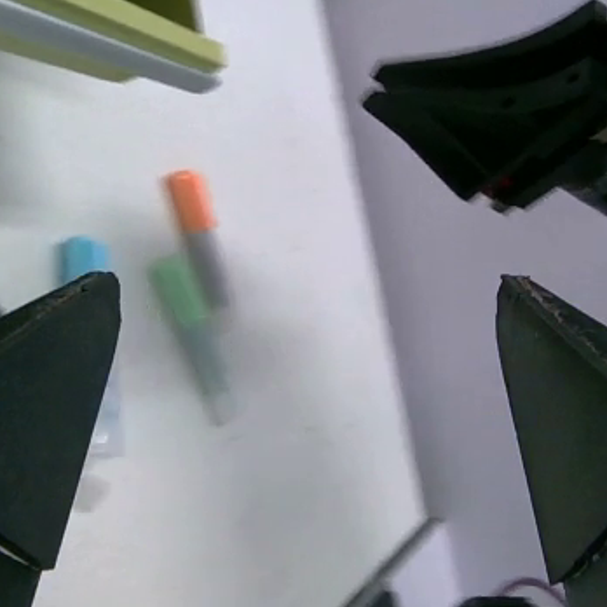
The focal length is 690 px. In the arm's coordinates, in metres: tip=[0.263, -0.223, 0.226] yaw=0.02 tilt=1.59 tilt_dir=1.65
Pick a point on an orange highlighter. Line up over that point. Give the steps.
Orange highlighter: at (190, 215)
Spot straight below the gripper: left of the image
Error right in the image ~ 0.172 m
Error up in the image ~ 0.234 m
Image right, in the arm's axes = (cos(yaw), sin(yaw)) = (cos(0.02), sin(0.02)) = (1.000, 0.020)
Image up, in the arm's axes = (-sin(yaw), cos(yaw)) = (-0.020, 1.000)
Move = error right * image right + error up * image up = 0.172 * (1.000, 0.020) + 0.234 * (-0.020, 1.000) = (0.167, 0.237) m
New position = tip + move = (0.263, -0.223) + (0.167, 0.237) = (0.430, 0.014) m
Distance to move = sqrt(0.167**2 + 0.237**2) = 0.290 m
Lined up before the move (within 0.02 m)? 0.290 >= 0.02, so no
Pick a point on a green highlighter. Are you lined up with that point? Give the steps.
Green highlighter: at (185, 311)
Spot straight below the gripper: left of the image
Error right in the image ~ 0.186 m
Error up in the image ~ 0.162 m
Image right, in the arm's axes = (cos(yaw), sin(yaw)) = (cos(0.02), sin(0.02)) = (1.000, 0.020)
Image up, in the arm's axes = (-sin(yaw), cos(yaw)) = (-0.020, 1.000)
Move = error right * image right + error up * image up = 0.186 * (1.000, 0.020) + 0.162 * (-0.020, 1.000) = (0.183, 0.166) m
New position = tip + move = (0.263, -0.223) + (0.183, 0.166) = (0.446, -0.057) m
Distance to move = sqrt(0.183**2 + 0.166**2) = 0.247 m
Lined up (within 0.02 m)? 0.247 >= 0.02, so no
